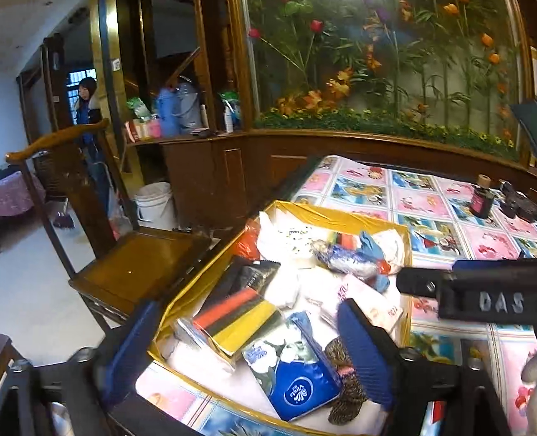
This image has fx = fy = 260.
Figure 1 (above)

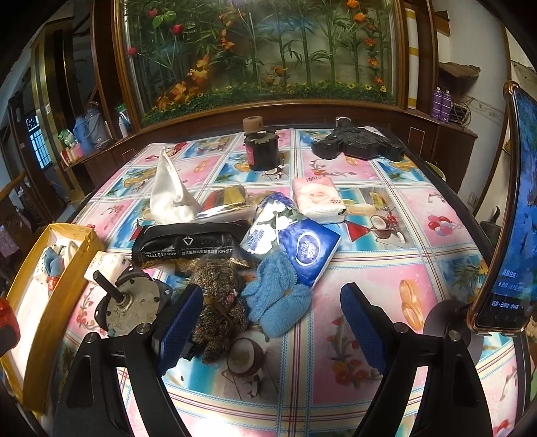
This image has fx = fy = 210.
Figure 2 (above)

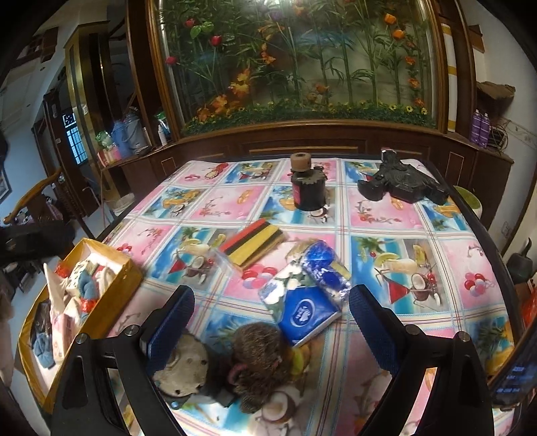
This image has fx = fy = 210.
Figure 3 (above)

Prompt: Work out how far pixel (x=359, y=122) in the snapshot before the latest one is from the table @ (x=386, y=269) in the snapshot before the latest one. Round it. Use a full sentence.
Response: Going straight from pixel (x=359, y=122) in the snapshot before the latest one to the table @ (x=386, y=269) in the snapshot before the latest one covers 45 in.

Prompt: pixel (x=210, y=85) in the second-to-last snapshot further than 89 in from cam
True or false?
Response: false

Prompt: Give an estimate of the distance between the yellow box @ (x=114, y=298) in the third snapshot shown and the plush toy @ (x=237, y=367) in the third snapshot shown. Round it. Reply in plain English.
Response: Straight-line distance, the yellow box @ (x=114, y=298) in the third snapshot shown to the plush toy @ (x=237, y=367) in the third snapshot shown: 8 in.

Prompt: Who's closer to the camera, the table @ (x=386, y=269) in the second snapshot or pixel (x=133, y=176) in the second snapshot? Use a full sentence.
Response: Checking the table @ (x=386, y=269) in the second snapshot against pixel (x=133, y=176) in the second snapshot, the one with less depth is the table @ (x=386, y=269) in the second snapshot.

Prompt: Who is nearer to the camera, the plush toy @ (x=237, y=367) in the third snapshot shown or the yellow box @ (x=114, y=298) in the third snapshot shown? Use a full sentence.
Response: Measured from the camera, the closer of the plush toy @ (x=237, y=367) in the third snapshot shown and the yellow box @ (x=114, y=298) in the third snapshot shown is the plush toy.

